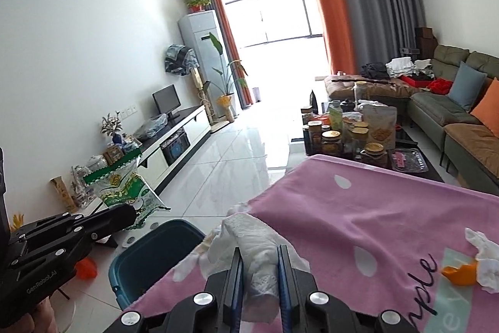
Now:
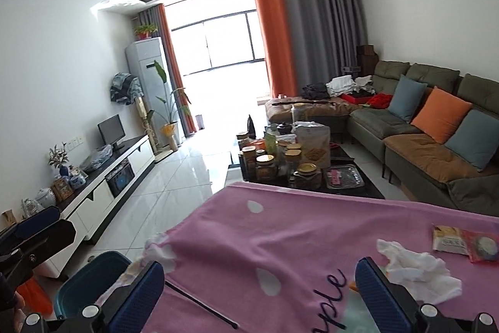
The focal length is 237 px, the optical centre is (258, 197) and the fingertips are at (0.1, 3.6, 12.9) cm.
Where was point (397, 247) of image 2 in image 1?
[482, 238]
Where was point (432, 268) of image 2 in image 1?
out of view
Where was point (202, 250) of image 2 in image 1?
[292, 223]
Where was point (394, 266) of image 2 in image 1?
[482, 256]
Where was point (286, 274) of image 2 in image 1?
[382, 254]
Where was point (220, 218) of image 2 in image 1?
[307, 191]
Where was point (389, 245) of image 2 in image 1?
[475, 235]
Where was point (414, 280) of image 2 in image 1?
[495, 273]
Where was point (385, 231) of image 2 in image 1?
[466, 220]
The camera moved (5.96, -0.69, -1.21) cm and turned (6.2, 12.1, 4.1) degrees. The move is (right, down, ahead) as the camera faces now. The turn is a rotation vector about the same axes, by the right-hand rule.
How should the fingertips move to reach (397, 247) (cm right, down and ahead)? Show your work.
Same point in image 1: (482, 238)
Lens distortion: too large to triangulate
Depth ≈ 23.0 cm
Right of the camera ≈ 15.7 cm
Down from the camera ≈ 5.6 cm
From the fingertips = (right, down, depth) - fingertips = (15.7, 5.6, 23.0) - (0.1, 3.6, 12.9) = (15.6, 2.0, 10.1) cm
If I closed now, would that point be between the fingertips? no
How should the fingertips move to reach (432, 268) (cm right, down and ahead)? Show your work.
Same point in image 1: out of view, so can't triangulate
Depth ≈ 19.9 cm
Right of the camera ≈ 19.0 cm
Down from the camera ≈ 7.8 cm
From the fingertips = (right, down, depth) - fingertips = (19.0, 7.8, 19.9) - (0.1, 3.6, 12.9) = (18.9, 4.2, 7.0) cm
If I closed now, would that point be between the fingertips? no
